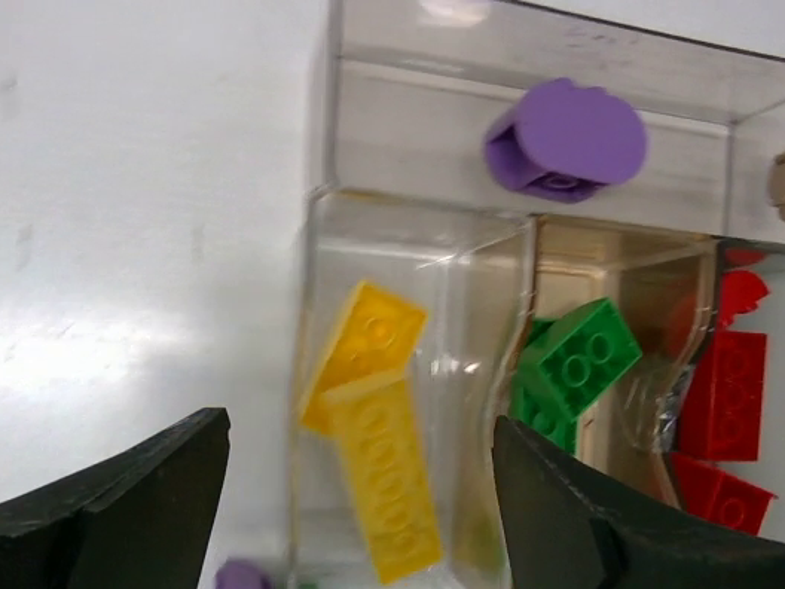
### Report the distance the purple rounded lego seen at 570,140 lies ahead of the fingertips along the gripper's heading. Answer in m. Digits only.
0.143

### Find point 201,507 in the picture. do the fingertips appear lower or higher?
higher

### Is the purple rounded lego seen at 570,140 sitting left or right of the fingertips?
right

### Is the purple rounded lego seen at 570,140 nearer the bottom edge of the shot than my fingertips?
no

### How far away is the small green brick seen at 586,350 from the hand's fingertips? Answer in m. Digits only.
0.135

